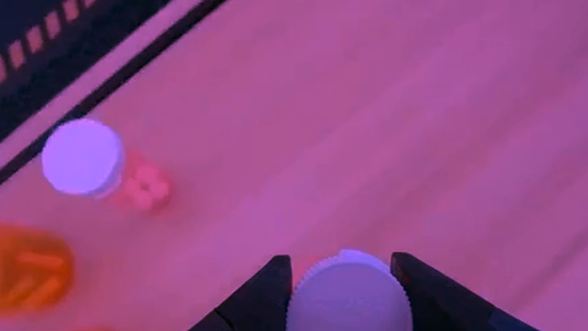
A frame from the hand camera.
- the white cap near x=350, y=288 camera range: 8.3 cm.
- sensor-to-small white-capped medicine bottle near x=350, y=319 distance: 8.2 cm.
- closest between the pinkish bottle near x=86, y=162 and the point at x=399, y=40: The pinkish bottle near x=86, y=162.
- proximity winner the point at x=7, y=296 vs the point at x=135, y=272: The point at x=7, y=296.
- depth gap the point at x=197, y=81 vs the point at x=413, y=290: 13.0 cm.
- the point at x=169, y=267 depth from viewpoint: 19.6 cm.
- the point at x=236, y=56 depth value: 21.5 cm.
